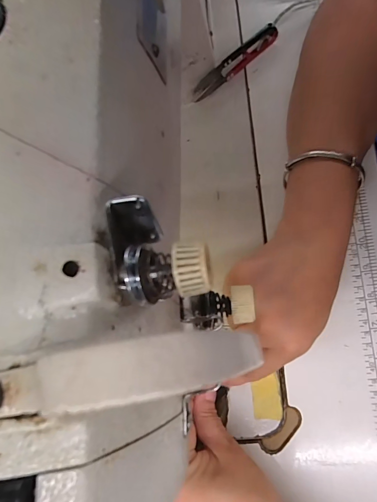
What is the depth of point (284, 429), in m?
0.276
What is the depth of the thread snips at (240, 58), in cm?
32.5
